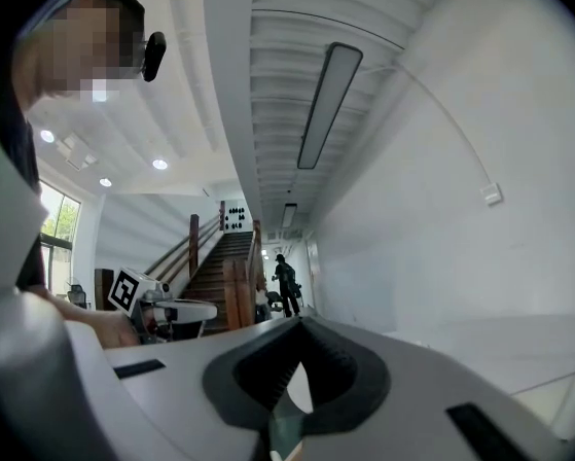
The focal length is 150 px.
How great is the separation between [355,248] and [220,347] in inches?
75.30

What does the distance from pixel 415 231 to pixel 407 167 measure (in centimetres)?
48.1

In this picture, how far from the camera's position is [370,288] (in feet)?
4.782

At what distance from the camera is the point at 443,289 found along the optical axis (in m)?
0.643

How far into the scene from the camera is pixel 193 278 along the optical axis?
9.026 feet

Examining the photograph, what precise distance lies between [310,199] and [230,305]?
2.517 meters

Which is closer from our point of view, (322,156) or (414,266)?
(414,266)

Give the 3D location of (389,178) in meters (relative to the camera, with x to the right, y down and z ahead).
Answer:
(0.851, -0.457, 1.124)

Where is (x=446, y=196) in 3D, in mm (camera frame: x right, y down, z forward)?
(926, -224, 634)

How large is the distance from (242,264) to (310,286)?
3.389 metres

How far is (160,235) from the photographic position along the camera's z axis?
7.229 ft

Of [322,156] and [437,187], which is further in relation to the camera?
[322,156]

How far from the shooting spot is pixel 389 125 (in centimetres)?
101.6

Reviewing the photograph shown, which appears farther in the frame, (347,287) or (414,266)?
(347,287)

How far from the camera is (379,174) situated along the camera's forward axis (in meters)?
1.247

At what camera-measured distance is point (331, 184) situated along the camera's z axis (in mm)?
2305

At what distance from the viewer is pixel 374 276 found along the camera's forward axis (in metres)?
1.393

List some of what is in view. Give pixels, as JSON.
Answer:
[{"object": "staircase", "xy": [215, 270]}]
